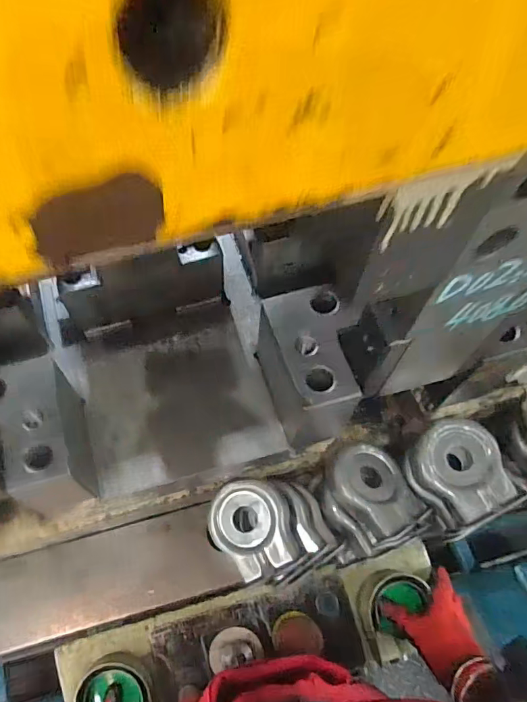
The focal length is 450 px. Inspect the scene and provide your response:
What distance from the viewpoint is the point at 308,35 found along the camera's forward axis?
0.116 meters

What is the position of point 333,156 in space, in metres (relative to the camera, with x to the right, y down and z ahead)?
(0.018, -0.052, 0.144)

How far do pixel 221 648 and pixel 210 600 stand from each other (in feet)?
0.190

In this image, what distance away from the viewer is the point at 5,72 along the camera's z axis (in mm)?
97

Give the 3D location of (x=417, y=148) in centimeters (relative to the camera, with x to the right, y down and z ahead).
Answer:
(4.3, -5.6, 15.4)

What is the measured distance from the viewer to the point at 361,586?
0.548m

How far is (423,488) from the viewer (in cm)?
55.2

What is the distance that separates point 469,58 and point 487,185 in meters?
0.127

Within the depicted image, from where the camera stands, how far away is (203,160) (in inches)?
5.10

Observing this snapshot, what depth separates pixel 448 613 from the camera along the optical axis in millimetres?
498

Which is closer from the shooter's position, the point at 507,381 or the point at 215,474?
the point at 215,474

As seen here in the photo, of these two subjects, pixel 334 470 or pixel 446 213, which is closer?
pixel 446 213

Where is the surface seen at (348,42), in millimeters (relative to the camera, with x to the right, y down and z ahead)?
(17, -67, 121)

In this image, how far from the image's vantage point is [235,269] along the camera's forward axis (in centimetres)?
63.6

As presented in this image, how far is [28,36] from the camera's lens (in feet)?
0.311

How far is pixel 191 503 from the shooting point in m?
0.553

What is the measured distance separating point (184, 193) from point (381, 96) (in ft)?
0.182

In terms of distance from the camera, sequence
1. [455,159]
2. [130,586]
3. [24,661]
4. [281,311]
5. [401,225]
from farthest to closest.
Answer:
[24,661]
[130,586]
[281,311]
[401,225]
[455,159]

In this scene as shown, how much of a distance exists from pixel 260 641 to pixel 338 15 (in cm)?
58.8

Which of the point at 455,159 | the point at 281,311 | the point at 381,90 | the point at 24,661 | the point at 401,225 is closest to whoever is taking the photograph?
the point at 381,90

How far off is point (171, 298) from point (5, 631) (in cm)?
47.0

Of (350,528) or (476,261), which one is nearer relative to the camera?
(476,261)

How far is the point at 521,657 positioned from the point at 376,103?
1.804 feet
